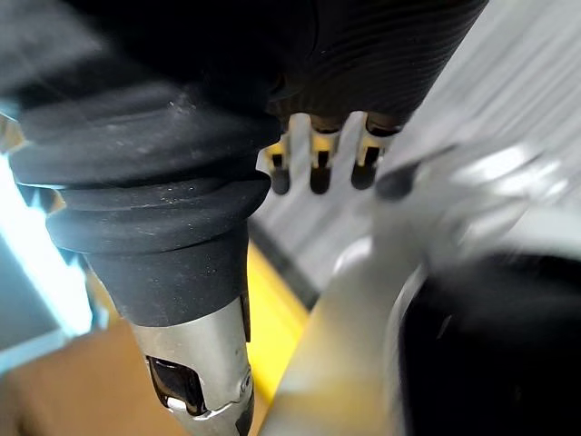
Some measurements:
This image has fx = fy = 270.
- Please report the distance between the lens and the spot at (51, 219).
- Around 6.0 centimeters.
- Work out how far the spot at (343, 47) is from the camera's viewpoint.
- Around 7.2 centimeters.
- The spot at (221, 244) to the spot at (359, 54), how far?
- Around 6.4 centimeters.
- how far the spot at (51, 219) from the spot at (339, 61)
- Around 8.3 centimeters.
